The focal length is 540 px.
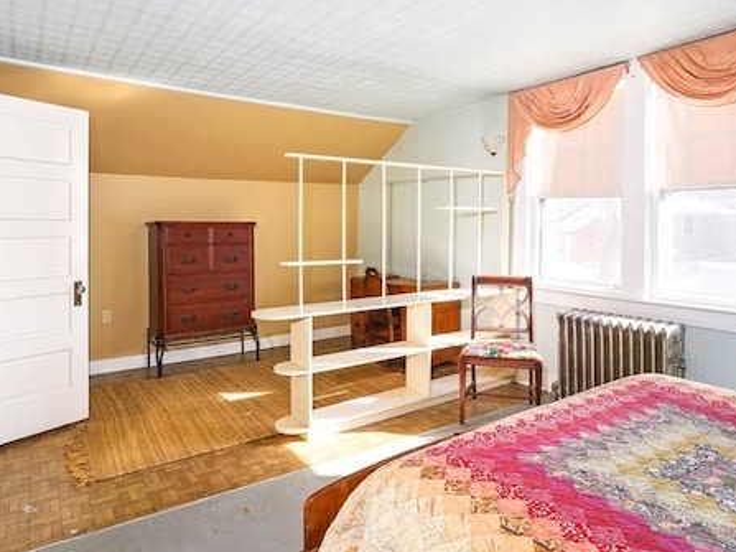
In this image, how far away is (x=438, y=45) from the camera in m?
3.22

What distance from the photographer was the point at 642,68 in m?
3.32

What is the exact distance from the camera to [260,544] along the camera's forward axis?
2.24 m

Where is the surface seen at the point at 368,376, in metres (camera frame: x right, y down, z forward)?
(0.01, 0.86, 4.65)

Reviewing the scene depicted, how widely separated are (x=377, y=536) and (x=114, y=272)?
4548mm

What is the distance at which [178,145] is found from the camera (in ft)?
15.8

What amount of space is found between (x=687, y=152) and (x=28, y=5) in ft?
12.2

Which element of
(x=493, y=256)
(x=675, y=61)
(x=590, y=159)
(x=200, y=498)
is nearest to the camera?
(x=200, y=498)

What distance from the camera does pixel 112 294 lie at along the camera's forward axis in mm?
5035

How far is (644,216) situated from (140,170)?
13.9ft

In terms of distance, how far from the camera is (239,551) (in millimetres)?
2195

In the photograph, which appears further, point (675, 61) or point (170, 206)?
point (170, 206)

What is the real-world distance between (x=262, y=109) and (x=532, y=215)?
2.47 meters

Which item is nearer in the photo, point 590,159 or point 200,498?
point 200,498

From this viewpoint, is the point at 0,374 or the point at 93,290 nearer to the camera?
the point at 0,374

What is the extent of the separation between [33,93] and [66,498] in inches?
111

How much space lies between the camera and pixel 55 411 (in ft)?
11.6

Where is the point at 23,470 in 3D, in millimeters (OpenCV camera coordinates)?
(-1837, 1040, 2980)

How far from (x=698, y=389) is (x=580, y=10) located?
1.92 m

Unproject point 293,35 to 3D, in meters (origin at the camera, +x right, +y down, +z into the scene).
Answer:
(-0.42, -1.38, 3.11)

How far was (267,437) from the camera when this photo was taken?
3.38 m

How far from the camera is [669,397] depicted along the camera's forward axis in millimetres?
1866

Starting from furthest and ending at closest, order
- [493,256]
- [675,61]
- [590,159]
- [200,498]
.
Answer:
[493,256] > [590,159] > [675,61] > [200,498]
